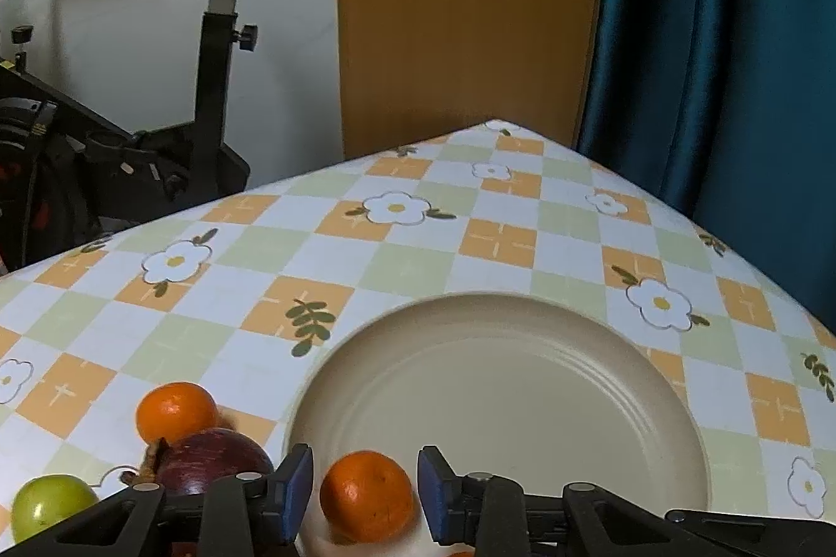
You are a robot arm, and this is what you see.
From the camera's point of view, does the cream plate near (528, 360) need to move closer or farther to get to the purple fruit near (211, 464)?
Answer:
closer
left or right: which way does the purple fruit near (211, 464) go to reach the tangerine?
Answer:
right
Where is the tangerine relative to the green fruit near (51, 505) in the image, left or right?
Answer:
right
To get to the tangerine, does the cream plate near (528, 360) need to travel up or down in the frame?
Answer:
down
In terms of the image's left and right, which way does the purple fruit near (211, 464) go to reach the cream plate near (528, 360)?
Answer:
right
